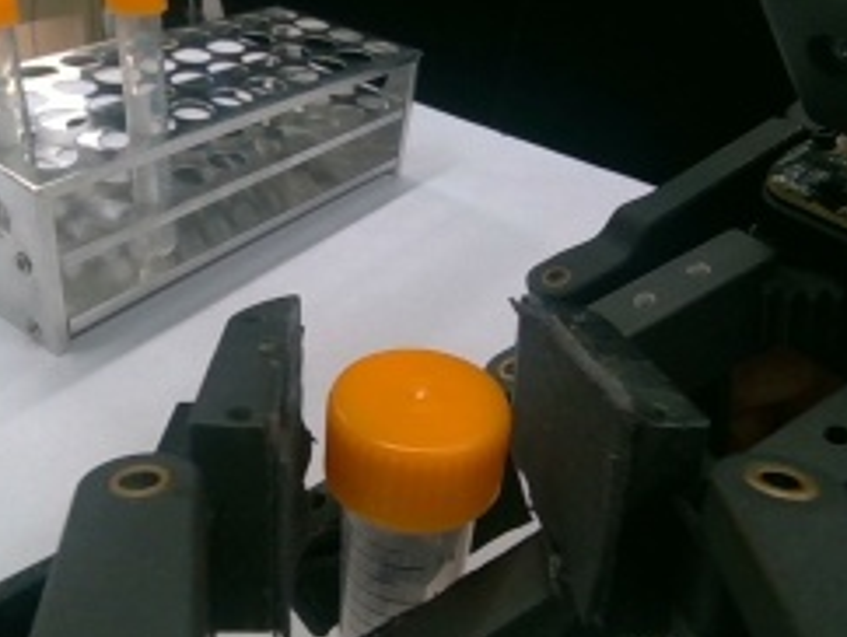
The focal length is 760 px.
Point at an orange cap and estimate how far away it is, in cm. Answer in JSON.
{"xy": [418, 404], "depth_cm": 8.8}
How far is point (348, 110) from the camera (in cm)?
38.9
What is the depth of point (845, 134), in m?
0.118
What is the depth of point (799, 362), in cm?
13.6
